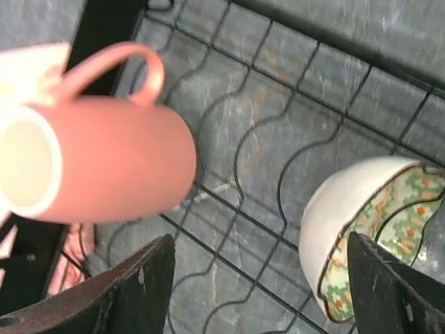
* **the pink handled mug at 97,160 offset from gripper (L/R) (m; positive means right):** -0.087
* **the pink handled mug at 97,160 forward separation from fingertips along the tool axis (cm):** 7.2
